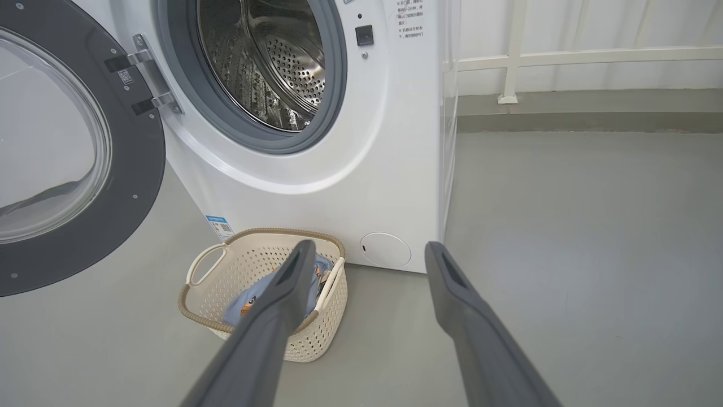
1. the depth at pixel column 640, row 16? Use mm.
Somewhere near 840 millimeters.
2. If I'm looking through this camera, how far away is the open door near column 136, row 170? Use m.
It's 0.473 meters away.
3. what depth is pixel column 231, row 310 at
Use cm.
Looks like 52.3 centimeters.
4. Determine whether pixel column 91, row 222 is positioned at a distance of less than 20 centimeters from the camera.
No.
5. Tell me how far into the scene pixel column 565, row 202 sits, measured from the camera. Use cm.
I'd estimate 68.6 centimeters.
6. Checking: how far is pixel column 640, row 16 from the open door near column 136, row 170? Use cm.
~145.1 centimeters
